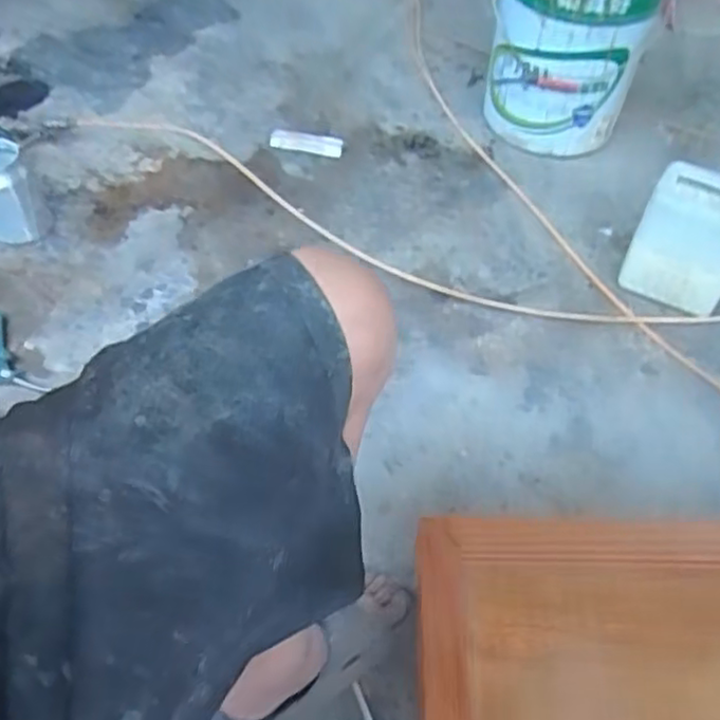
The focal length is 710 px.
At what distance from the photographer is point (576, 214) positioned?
4.080 ft

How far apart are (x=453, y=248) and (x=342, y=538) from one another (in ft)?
2.60

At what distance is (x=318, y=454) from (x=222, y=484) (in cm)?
6.7

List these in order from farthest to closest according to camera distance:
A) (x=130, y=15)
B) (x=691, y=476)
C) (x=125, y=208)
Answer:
1. (x=130, y=15)
2. (x=125, y=208)
3. (x=691, y=476)

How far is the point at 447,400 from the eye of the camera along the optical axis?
1013 millimetres

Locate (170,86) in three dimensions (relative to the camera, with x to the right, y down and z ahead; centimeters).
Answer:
(-37.5, -54.6, 146.6)

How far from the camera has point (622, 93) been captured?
1.26 meters

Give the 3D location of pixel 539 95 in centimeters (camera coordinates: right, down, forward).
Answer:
(31.3, -45.7, 122.6)

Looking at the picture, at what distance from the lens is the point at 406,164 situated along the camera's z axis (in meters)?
1.33

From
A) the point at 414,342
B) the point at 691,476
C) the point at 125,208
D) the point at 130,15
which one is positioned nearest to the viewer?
the point at 691,476

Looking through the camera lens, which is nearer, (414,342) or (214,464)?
(214,464)

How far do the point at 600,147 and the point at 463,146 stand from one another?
25.7 centimetres

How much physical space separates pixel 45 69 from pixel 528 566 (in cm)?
139.3

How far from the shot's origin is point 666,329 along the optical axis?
1.07 metres

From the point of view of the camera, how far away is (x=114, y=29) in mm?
1625

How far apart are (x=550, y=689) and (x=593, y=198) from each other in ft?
3.10

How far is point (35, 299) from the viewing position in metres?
1.12

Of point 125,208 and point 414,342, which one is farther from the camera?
point 125,208

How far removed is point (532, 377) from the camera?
3.352 ft

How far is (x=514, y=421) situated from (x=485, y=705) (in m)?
0.49

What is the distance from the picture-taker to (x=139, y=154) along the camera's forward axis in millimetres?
1337

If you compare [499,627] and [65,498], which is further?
[499,627]

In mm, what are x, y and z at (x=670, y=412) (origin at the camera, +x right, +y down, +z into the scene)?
(447, 76, 986)
